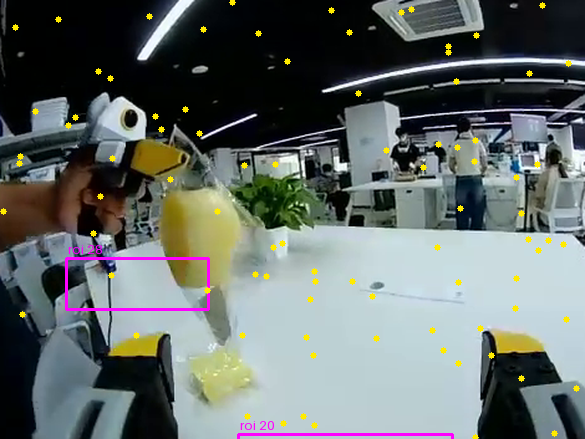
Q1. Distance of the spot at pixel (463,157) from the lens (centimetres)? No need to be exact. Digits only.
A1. 218

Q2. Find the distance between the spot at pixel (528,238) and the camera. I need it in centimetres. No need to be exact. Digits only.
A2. 68

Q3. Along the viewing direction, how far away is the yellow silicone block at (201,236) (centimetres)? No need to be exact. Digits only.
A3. 18

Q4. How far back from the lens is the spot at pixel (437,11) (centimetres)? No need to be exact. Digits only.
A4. 146

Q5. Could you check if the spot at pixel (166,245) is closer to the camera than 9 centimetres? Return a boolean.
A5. false

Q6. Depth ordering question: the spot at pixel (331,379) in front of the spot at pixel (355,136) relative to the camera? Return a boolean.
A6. true

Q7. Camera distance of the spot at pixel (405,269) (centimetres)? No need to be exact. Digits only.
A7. 70

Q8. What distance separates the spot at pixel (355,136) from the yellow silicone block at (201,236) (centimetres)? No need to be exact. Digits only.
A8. 605

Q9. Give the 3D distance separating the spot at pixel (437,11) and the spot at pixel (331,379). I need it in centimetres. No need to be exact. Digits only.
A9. 261

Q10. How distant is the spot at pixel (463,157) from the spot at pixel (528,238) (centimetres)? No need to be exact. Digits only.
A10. 186

